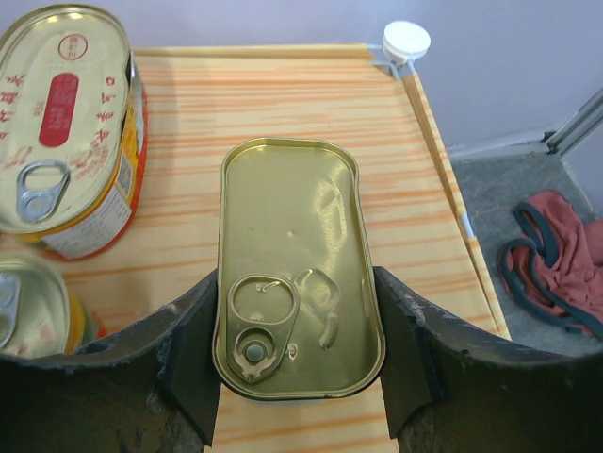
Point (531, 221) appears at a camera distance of 56.9 cm.
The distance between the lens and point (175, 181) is 22.0 cm.
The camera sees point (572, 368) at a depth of 3.8 cm.
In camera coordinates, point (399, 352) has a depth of 9.7 cm.
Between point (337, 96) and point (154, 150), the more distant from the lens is point (337, 96).
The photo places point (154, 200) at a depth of 21.3 cm.
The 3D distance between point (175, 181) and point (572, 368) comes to 21.5 cm.
